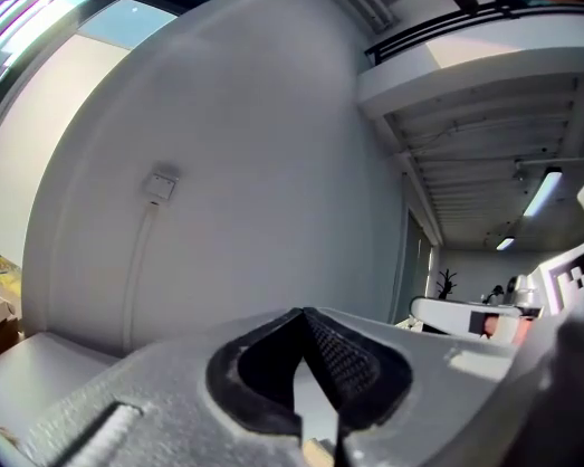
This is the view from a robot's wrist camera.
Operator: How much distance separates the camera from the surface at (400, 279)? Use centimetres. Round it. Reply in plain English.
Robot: The distance from the camera to the surface at (400, 279) is 152cm.
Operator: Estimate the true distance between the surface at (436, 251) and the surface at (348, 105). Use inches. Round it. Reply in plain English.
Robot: In the real scene, the surface at (436, 251) and the surface at (348, 105) are separated by 194in, point to point.
